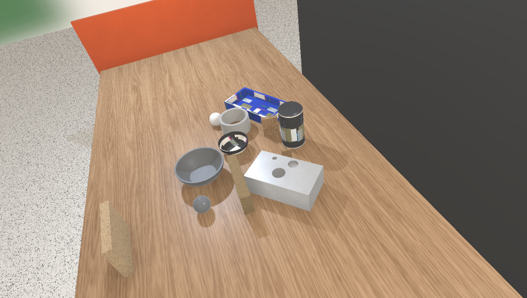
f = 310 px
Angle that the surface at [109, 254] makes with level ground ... 89 deg
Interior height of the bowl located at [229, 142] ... 3.1 centimetres
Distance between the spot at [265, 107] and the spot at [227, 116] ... 13.2 centimetres
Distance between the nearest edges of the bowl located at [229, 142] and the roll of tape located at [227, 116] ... 1.0 centimetres
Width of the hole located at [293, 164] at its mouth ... 2.5 centimetres
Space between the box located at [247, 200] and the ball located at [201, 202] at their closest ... 6.9 centimetres
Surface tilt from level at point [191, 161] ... 53 deg
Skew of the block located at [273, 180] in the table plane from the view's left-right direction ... 27 deg
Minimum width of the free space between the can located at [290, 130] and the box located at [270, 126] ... 2.7 centimetres
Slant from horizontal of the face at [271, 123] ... 90 deg
